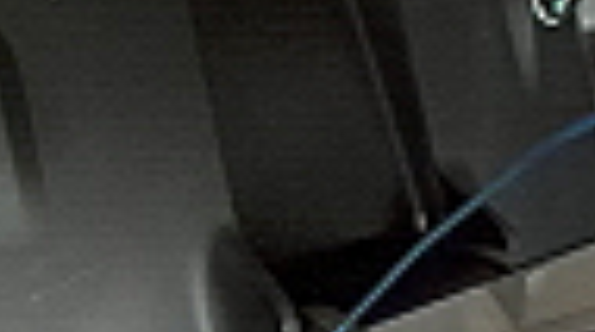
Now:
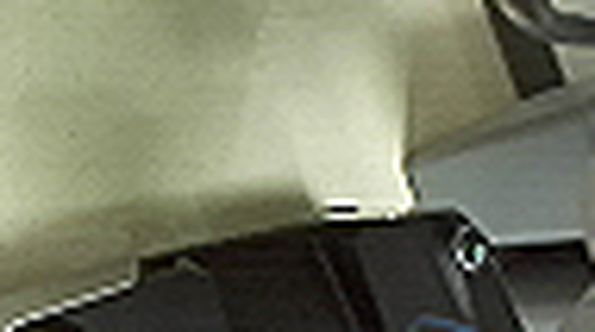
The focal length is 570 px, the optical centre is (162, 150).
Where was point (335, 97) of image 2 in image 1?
out of view
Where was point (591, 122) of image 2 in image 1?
out of view
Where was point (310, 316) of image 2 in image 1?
[317, 62]
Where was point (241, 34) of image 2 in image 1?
out of view
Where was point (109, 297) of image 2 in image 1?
out of view
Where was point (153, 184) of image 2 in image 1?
out of view
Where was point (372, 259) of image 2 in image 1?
out of view
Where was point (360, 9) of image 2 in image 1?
out of view
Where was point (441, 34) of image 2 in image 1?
out of view
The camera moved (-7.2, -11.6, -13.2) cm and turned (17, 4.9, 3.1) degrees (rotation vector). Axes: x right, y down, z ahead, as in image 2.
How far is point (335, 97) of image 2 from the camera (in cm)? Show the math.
Same point in image 1: out of view, so can't triangulate
Estimated depth ≈ 111.4 cm
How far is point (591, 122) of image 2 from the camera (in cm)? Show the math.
Same point in image 1: out of view, so can't triangulate
Estimated depth ≈ 84.6 cm
